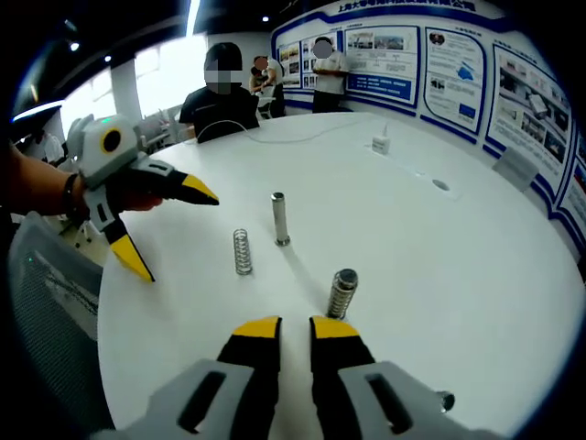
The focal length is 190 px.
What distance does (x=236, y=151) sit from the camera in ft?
1.42

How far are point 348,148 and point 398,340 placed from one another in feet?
1.36

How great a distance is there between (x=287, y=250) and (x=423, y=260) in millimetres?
151

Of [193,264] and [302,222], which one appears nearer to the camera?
[193,264]

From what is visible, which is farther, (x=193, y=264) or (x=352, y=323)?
(x=193, y=264)

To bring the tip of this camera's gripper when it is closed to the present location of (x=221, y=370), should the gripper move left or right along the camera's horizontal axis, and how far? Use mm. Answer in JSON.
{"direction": "left", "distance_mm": 30}

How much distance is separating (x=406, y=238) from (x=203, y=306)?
0.23 metres

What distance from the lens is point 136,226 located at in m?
0.23

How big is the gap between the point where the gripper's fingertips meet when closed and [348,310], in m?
0.05

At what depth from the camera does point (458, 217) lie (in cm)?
23.2

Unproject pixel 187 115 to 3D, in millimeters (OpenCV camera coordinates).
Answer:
(-552, -564, 748)

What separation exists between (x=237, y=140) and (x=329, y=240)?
1.479ft

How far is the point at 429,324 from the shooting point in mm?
125

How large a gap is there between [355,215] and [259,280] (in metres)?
0.14

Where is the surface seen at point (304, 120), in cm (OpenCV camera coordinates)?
(3.3, -42.3, 68.5)

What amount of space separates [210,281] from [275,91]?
253.3cm

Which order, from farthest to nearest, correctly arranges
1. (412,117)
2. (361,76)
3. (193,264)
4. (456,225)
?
(361,76), (412,117), (456,225), (193,264)

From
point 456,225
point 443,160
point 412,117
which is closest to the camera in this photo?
point 456,225

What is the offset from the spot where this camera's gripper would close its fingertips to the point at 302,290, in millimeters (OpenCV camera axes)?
(2, -6, 38)

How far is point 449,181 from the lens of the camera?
0.33m

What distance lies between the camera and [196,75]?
2858 millimetres

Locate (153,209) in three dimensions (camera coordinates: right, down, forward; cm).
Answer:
(-24.6, -3.0, 26.6)

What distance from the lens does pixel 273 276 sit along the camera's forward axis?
175mm

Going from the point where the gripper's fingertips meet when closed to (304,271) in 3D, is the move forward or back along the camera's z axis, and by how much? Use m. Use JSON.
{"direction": "forward", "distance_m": 0.053}

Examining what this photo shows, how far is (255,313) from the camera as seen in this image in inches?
5.78

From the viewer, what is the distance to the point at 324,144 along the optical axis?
0.45 metres

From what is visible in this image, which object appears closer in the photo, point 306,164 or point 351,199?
point 351,199
